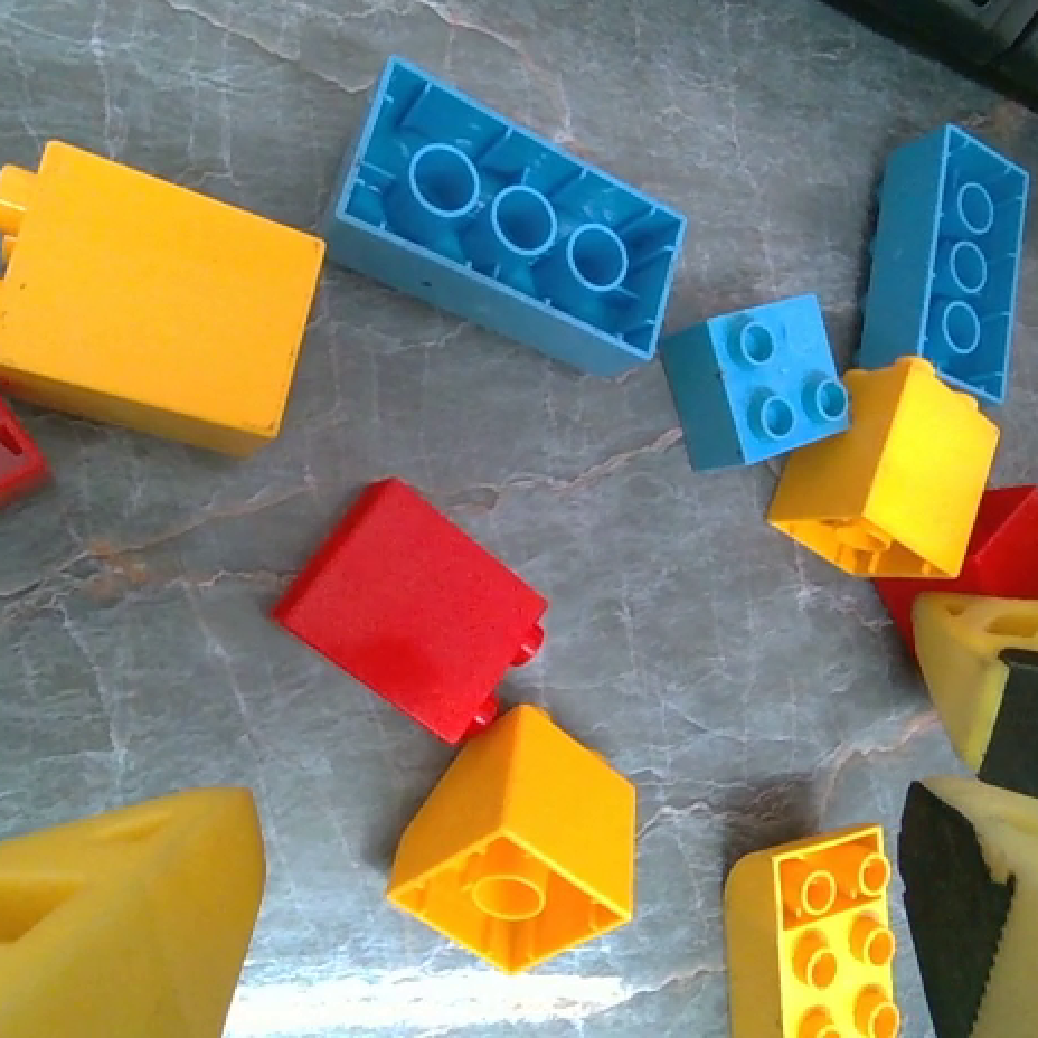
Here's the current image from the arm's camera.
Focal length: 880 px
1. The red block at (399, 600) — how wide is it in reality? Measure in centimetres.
3.9 cm
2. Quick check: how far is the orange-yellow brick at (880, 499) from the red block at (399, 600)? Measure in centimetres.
10.2 cm
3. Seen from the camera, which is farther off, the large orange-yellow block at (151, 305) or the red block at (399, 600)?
The red block
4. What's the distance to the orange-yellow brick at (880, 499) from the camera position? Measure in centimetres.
18.5 cm
